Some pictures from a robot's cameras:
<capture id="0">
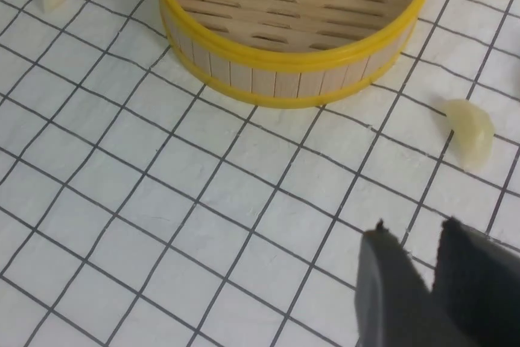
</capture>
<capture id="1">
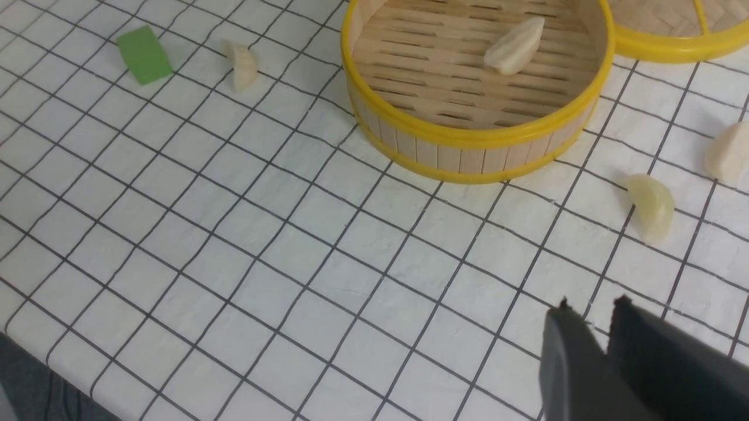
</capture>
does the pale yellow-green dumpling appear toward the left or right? right
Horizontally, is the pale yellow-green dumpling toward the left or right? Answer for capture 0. right
